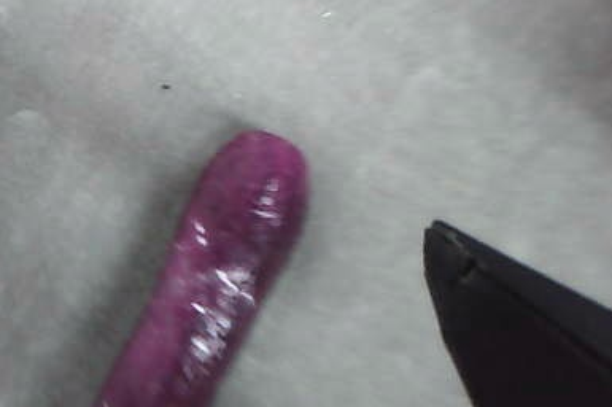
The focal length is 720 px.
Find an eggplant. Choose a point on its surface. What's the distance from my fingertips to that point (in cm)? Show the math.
Where the fingertips would meet: pixel (202, 248), depth ≈ 13.3 cm
Eggplant: pixel (207, 325), depth ≈ 23.7 cm
Ahead = object depth − fingertip depth = 23.7 − 13.3 = 10.4 cm
Right of the fingertips ≈ 0.2 cm
Down from the fingertips ≈ 4.6 cm
Total distance = √(ahead² + right² + down²) = √(10.4² + 0.2² + 4.6²) = 11.4 cm
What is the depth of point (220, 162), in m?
0.252
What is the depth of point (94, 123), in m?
0.295
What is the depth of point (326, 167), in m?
0.276
